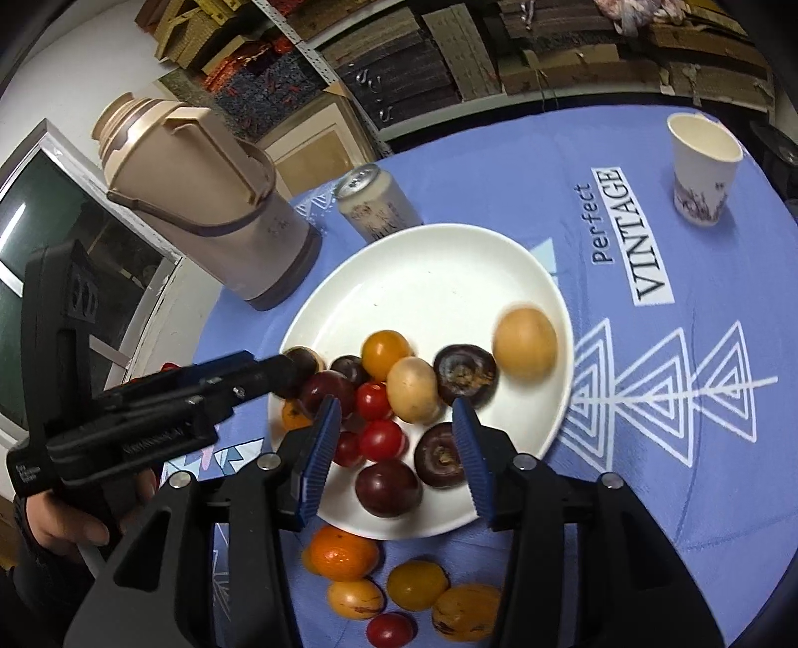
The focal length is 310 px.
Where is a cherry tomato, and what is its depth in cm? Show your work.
Position in the image: (383, 439)
Opposite edges: (359, 443), (406, 437)
Size in the image = √((406 − 359)² + (443 − 437)²) = 47 px
True size ≈ 3.2 cm
Depth = focal length × true size / size in the image = 310 × 3.2 / 47 = 21.1 cm
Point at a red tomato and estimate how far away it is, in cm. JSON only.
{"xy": [372, 395], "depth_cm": 21.4}
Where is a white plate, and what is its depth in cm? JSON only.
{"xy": [436, 284], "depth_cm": 27.1}
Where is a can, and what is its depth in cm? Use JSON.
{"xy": [369, 196], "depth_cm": 27.0}
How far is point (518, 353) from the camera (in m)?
0.17
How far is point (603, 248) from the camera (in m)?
0.21
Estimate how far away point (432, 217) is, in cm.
32.8
